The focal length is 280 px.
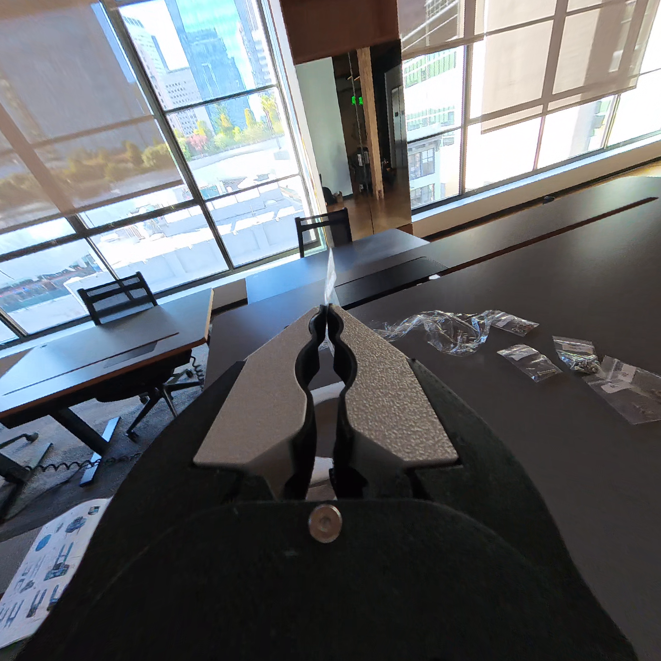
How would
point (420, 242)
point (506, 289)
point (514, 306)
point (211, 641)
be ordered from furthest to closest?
point (420, 242)
point (506, 289)
point (514, 306)
point (211, 641)

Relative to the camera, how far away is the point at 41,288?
3.031m

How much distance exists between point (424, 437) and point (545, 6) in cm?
509.8

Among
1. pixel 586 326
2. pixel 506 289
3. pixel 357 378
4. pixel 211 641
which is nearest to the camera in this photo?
pixel 211 641

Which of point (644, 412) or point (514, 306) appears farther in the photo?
point (514, 306)

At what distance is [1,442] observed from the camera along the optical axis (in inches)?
92.91

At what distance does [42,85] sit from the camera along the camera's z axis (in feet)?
7.584

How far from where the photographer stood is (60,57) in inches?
89.17

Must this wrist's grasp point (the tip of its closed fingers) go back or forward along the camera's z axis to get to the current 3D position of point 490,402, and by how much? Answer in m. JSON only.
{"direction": "forward", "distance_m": 0.164}

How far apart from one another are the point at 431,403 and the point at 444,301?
0.462 m

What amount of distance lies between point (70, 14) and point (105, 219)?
153.2 cm

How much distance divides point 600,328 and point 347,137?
2.878m

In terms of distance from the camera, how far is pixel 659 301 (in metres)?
0.382

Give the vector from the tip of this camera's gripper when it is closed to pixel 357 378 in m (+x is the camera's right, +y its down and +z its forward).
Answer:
(0.010, 0.028, -0.065)

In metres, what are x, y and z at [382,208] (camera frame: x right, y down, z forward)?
(0.568, -1.325, 3.019)

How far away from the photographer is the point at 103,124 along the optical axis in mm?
2536

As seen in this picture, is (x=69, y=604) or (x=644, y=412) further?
(x=644, y=412)

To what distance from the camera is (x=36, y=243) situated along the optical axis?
2.818 meters

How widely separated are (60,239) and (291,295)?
3.577 m

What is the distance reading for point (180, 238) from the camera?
3.188 metres

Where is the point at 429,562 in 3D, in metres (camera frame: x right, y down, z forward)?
(0.016, 0.038, 0.045)

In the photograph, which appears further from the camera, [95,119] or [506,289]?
[95,119]

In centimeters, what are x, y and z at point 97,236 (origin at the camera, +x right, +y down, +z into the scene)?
(-247.5, -99.7, 294.7)

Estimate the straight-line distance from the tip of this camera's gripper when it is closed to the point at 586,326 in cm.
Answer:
41.4

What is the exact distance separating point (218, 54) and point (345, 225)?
2.095m

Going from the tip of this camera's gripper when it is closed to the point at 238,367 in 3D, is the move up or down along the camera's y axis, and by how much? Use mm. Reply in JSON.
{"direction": "down", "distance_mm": 25}

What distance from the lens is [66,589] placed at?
0.151 feet
